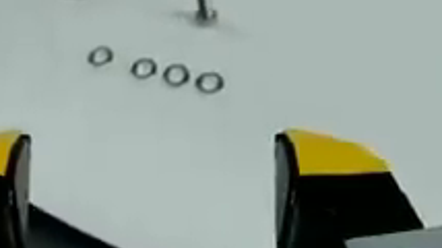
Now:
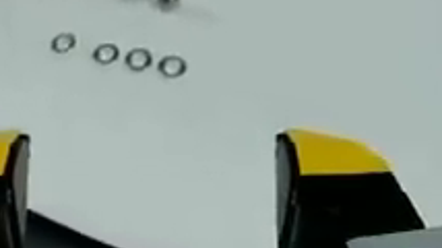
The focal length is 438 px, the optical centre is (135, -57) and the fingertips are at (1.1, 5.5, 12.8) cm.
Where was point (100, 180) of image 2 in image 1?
[133, 194]
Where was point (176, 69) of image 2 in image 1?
[213, 85]
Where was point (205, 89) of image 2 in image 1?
[241, 105]
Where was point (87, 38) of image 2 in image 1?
[125, 52]
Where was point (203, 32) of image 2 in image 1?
[240, 48]
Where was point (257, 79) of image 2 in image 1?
[291, 96]
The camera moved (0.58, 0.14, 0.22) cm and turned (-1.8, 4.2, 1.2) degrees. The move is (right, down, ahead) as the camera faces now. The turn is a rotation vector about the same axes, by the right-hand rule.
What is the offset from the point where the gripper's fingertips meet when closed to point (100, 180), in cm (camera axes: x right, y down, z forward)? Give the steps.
Match in image 1: (133, 194)
Lens distortion: too large to triangulate
Depth by eye ≈ 23.9 cm
Right of the camera ≈ -2.2 cm
Down from the camera ≈ 14.5 cm
Offset = (right, down, depth) - fingertips = (-2.2, 14.5, 23.9) - (1.1, 5.5, 12.8) = (-3.3, 9.0, 11.1) cm
Between the fingers? no
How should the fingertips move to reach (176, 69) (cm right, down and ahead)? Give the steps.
Match in image 1: (213, 85)
Lens distortion: small
Corrected for the turn = (213, 85) rotated by (1.8, -4.2, -1.2) degrees = (182, 67)
Disparity in x = 182 - 176 = 6 px, too small to triangulate
Depth by eye ≈ 28.8 cm
Right of the camera ≈ 2.8 cm
Down from the camera ≈ 8.5 cm
Offset = (right, down, depth) - fingertips = (2.8, 8.5, 28.8) - (1.1, 5.5, 12.8) = (1.7, 3.0, 16.0) cm
Between the fingers? no
